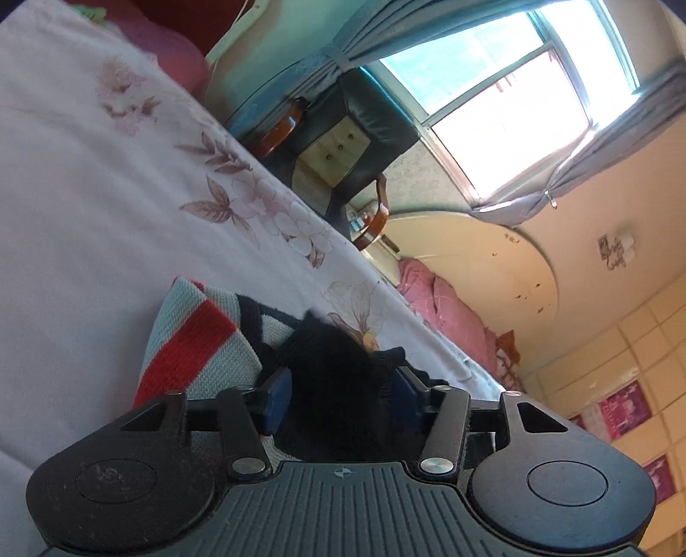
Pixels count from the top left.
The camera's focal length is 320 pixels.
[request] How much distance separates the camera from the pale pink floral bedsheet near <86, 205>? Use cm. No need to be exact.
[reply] 12 centimeters.
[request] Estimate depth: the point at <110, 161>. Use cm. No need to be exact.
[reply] 14 centimeters.
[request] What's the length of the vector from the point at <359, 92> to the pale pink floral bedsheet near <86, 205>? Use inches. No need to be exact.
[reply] 51 inches.
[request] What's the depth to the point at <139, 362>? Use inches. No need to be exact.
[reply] 5 inches.
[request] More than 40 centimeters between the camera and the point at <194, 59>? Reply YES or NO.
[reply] YES.
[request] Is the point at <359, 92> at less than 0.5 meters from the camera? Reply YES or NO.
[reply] NO.
